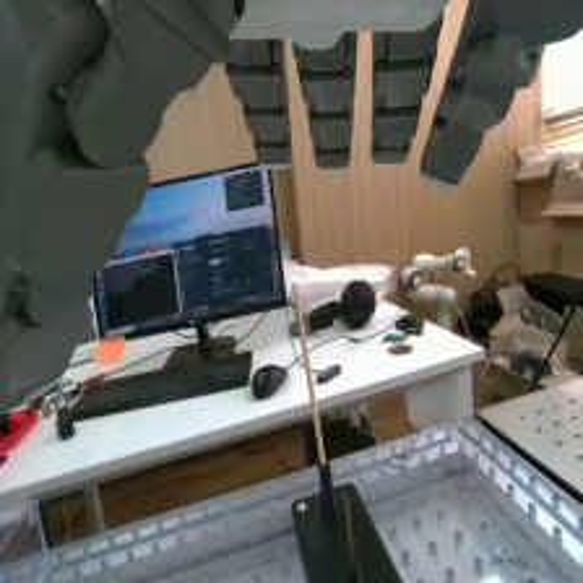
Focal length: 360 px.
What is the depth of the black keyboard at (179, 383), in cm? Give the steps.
Physical size ≈ 42.9 cm
Edges: (74, 405), (248, 369)
Apparent size = √((248 - 74)² + (405 - 369)²) = 178 px
Depth = focal length · physical size / apparent size = 360 · 42.9 / 178 = 86.8 cm
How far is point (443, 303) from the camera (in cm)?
261.9
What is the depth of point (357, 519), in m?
0.333
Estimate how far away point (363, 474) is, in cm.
39.5
